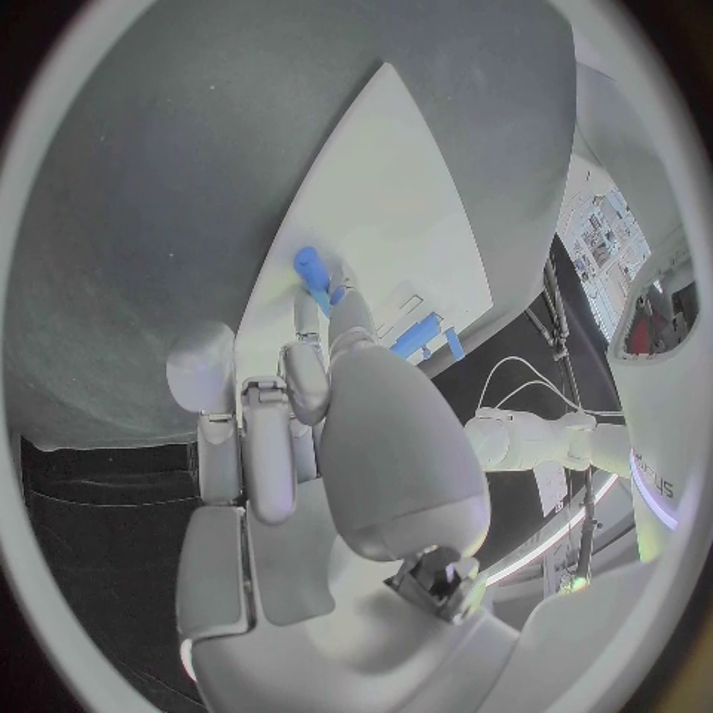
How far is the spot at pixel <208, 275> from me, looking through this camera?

I'd say 9.2 cm.

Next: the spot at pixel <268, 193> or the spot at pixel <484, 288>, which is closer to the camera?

The spot at pixel <268, 193> is nearer.

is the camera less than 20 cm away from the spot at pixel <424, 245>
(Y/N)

Y

